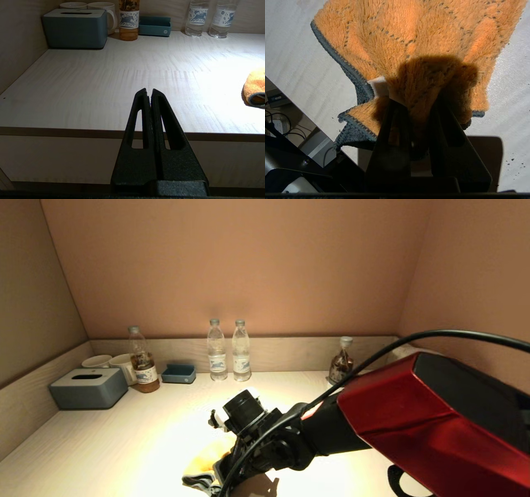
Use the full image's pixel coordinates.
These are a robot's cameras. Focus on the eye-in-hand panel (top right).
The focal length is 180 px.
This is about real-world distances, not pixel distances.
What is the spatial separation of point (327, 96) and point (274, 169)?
0.20 metres

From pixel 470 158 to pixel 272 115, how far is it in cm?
120.9

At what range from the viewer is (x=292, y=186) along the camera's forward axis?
0.27 meters

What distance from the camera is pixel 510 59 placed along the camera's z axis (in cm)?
13.5

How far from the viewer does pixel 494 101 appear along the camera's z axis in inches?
5.48

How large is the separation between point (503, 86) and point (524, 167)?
66mm

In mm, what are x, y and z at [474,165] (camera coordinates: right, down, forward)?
(30, 26, 69)

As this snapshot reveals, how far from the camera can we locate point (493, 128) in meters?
0.14

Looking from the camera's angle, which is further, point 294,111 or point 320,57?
point 294,111

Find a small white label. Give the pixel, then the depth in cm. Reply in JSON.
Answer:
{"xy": [377, 85], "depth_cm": 11.9}

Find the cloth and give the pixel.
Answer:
(419, 44)

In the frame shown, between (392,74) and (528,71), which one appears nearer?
(392,74)

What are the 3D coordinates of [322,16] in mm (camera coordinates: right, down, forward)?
(-51, -57, 124)

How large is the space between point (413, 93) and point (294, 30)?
0.381 ft

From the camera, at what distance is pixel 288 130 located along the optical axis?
3.368ft

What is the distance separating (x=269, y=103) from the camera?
40.15 inches

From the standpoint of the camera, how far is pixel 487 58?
110 mm

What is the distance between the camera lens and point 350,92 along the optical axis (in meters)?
0.15

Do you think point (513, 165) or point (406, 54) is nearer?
point (406, 54)
